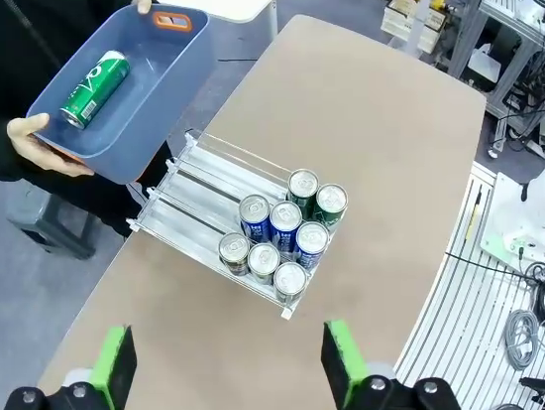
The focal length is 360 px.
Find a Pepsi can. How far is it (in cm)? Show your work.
Location: (285, 217)
Edges: (272, 227), (297, 227)
Apparent size = 297 − 272 = 25 px
Real size ≈ 4.1 cm
Depth = focal length × real size / apparent size = 360 × 4.1 / 25 = 59.0 cm
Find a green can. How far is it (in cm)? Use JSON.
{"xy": [101, 81], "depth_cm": 50.2}
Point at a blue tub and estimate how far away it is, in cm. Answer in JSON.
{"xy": [166, 51], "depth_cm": 56.0}
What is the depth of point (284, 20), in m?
2.13
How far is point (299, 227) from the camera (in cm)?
56.0
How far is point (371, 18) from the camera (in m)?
2.07
